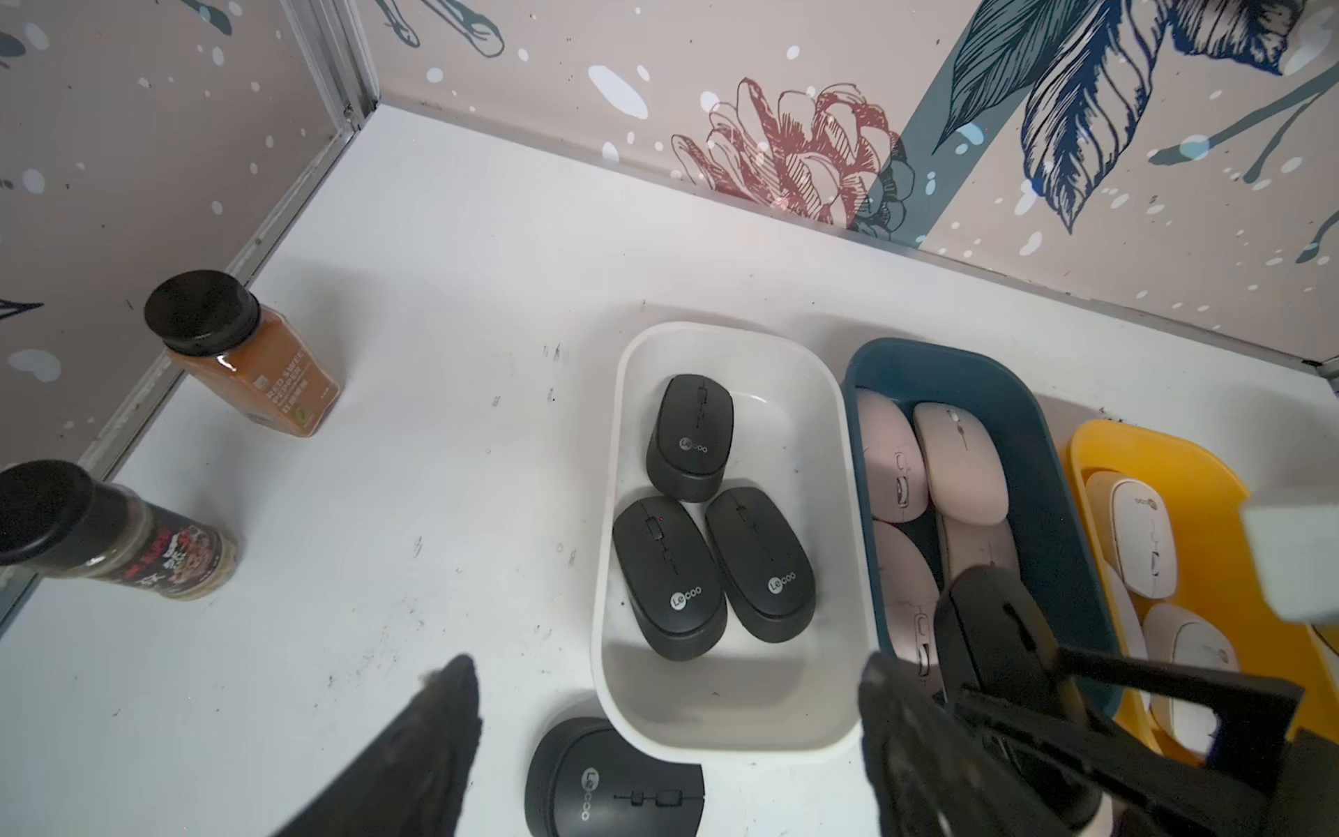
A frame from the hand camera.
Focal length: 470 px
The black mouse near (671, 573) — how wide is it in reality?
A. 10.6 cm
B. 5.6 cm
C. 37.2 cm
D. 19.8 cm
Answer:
B
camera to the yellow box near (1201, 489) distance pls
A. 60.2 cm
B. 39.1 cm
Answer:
B
